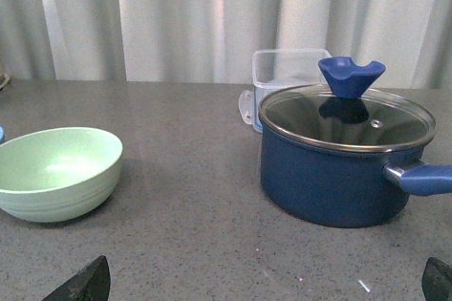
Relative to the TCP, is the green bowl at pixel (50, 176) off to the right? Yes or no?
no

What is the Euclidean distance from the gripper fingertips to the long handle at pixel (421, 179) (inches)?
Distance is 10 inches.

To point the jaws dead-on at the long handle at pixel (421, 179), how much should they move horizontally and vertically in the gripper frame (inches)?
It's 6 inches to the right and 3 inches down in the gripper's frame.

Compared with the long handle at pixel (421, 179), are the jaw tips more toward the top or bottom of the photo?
The jaw tips are closer to the bottom edge than the long handle at pixel (421, 179).

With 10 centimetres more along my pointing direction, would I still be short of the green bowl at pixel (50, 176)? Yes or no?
yes

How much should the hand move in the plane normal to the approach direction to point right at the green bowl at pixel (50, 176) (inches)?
The in-plane displacement from the gripper axis to the green bowl at pixel (50, 176) amounts to 8 inches to the left and 6 inches down.

